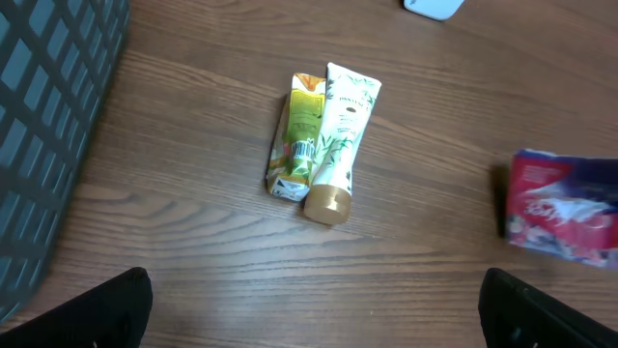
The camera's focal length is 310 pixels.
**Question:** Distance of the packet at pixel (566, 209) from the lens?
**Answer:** 35.0 centimetres

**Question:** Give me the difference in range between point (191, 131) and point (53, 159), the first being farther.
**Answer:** 12.6 centimetres

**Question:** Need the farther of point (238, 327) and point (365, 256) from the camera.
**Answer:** Point (365, 256)

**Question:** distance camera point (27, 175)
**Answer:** 19.8 centimetres

